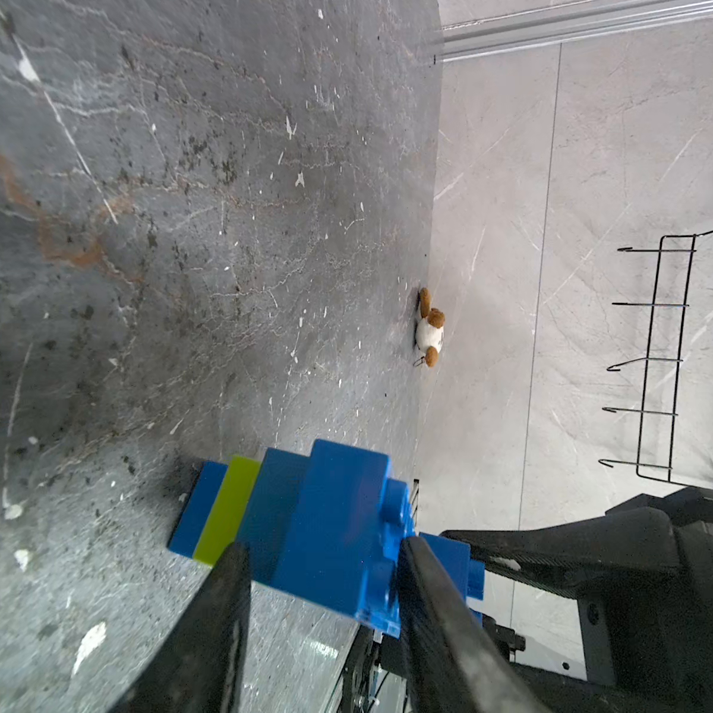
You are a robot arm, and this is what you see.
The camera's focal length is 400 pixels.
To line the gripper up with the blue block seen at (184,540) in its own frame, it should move 49 millimetres left and 34 millimetres down.
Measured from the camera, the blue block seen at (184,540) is 140 millimetres away.
